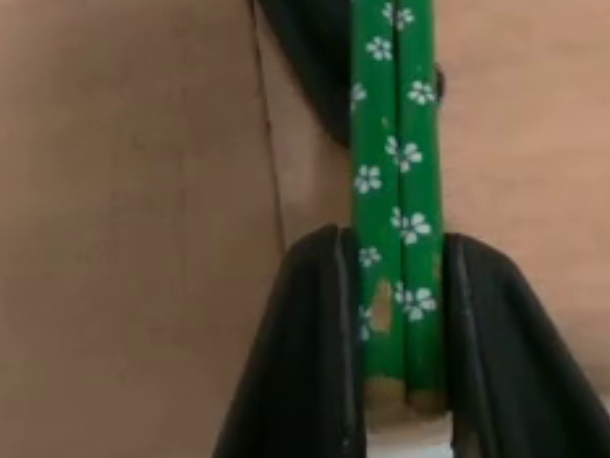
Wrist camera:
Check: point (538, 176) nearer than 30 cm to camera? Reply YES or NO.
YES

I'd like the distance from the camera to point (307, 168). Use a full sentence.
The scene depth at point (307, 168) is 15.4 cm.

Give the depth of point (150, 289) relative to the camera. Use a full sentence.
From the lens, point (150, 289) is about 14.7 cm away.

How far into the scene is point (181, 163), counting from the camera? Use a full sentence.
Point (181, 163) appears at a camera distance of 15.7 cm.

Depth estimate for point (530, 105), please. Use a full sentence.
From the look of it, point (530, 105) is 15.5 cm from the camera.

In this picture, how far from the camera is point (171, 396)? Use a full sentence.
The estimated depth of point (171, 396) from the camera is 14.0 cm.

